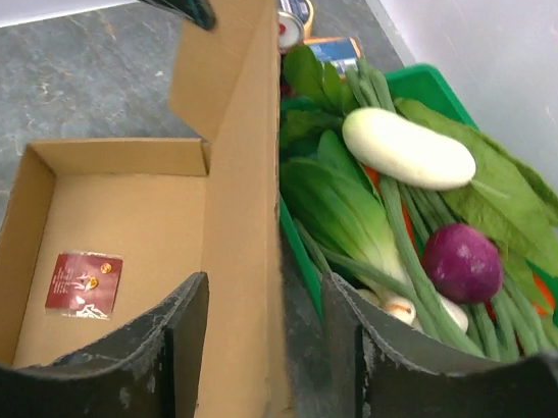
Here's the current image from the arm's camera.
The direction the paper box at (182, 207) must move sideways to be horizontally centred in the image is right.
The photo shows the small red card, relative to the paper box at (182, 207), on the left.
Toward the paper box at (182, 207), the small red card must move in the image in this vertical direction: up.
